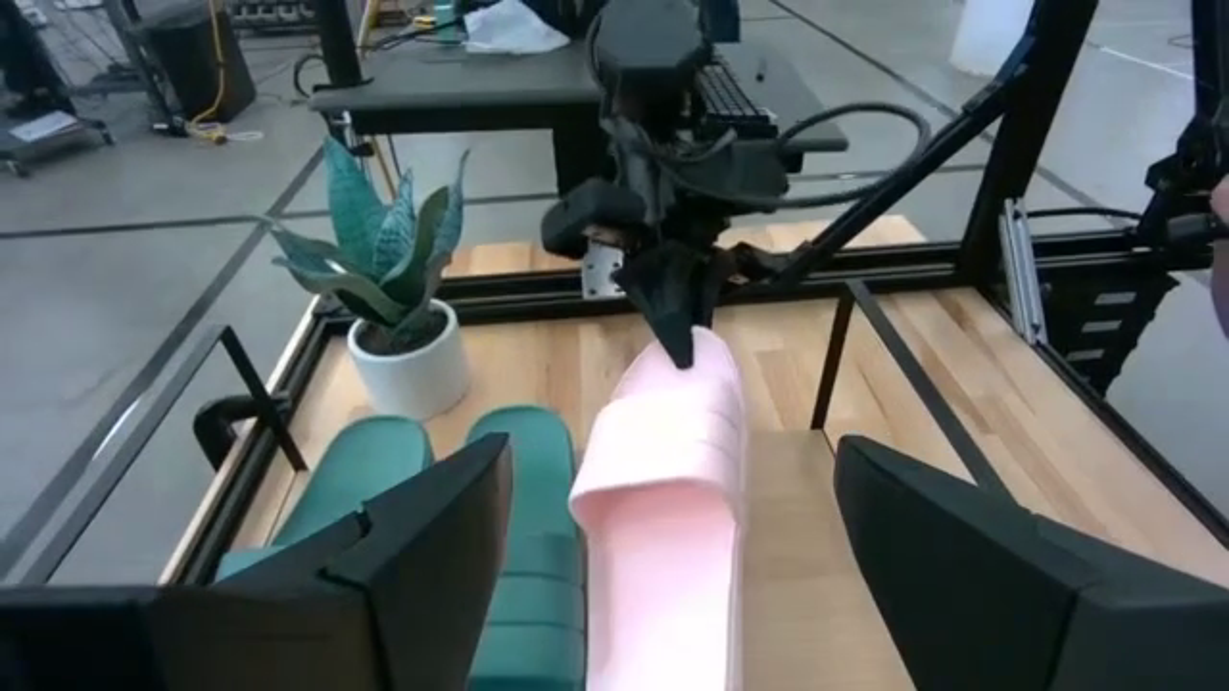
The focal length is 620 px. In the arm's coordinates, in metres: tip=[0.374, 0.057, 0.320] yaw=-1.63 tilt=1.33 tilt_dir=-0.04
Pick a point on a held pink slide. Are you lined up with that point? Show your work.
Held pink slide: at (663, 471)
Where the gripper would land if lowered straight down: below the image
Gap right in the image ≈ -0.001 m
Gap up in the image ≈ 0.167 m
Image right, in the arm's axes = (cos(yaw), sin(yaw)) = (cos(-1.63), sin(-1.63)) = (-0.059, -0.998)
Image up, in the arm's axes = (-sin(yaw), cos(yaw)) = (0.998, -0.059)
Move = gap right × image right + gap up × image up = -0.001 × (-0.059, -0.998) + 0.167 × (0.998, -0.059) = (0.167, -0.009) m
Goal = tip + move = (0.374, 0.057) + (0.167, -0.009) = (0.541, 0.048) m
Length of the move = √(0.167² + (-0.009)²) = 0.167 m
Lined up (within 0.02 m)? 0.167 ≥ 0.02, so no
